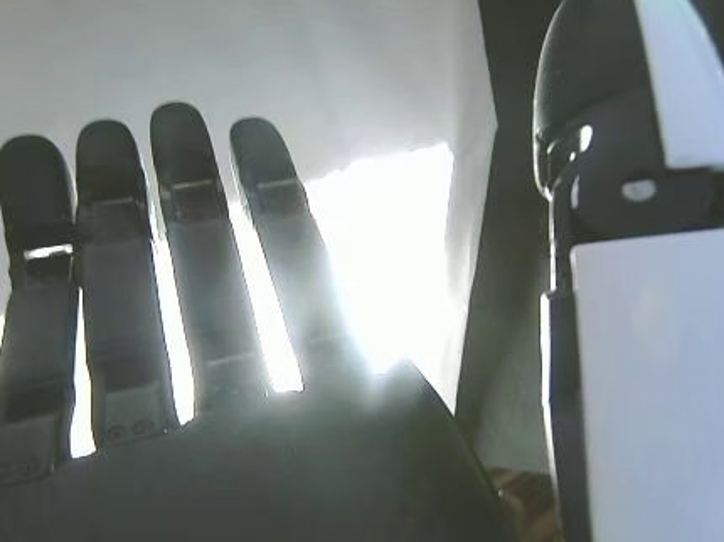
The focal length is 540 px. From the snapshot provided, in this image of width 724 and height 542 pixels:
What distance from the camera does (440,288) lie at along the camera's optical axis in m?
0.873

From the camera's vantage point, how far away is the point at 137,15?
50.9 centimetres

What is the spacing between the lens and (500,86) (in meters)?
0.802

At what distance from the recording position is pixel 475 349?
100.9 cm

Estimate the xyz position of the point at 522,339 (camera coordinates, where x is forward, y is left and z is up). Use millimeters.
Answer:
(992, -297, -127)

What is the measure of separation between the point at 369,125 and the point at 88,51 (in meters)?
0.319

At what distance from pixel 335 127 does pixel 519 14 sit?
0.356 metres

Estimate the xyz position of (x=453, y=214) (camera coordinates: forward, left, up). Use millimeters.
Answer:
(826, -138, 83)

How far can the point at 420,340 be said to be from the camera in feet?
2.931

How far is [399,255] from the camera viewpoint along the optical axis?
2.571 ft

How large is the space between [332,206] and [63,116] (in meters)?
0.306

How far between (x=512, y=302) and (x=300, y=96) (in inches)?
21.47

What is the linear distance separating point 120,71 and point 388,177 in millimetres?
338

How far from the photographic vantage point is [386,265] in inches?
30.44

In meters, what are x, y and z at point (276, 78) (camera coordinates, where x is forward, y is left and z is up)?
(0.600, 0.092, 0.207)

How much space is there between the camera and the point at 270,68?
0.593 m

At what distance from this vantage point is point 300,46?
2.004 ft

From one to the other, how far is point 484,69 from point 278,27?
31.9 cm
